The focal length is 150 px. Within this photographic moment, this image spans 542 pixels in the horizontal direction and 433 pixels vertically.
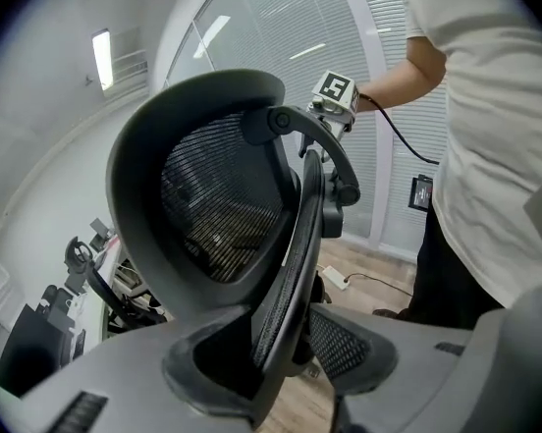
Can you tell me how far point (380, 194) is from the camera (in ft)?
2.995

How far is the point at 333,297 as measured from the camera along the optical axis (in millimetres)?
947

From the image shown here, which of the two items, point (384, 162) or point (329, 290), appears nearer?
point (384, 162)

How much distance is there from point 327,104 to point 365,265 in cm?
123.2

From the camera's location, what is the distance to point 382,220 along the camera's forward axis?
98.0cm

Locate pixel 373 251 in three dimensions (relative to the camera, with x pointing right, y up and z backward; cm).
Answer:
(92.7, -30.6, -113.8)

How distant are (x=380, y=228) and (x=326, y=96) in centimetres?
113.1

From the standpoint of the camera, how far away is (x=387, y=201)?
2.951ft

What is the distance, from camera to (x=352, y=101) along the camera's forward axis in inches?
9.50

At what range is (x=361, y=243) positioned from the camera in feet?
3.926

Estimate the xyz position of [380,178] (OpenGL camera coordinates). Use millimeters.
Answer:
(746, 280, -864)

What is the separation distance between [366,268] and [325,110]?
1.211 m

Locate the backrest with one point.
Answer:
(295, 263)

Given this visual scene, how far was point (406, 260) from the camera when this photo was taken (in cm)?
91.9

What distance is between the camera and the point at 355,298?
0.871 metres

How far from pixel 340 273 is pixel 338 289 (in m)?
0.148
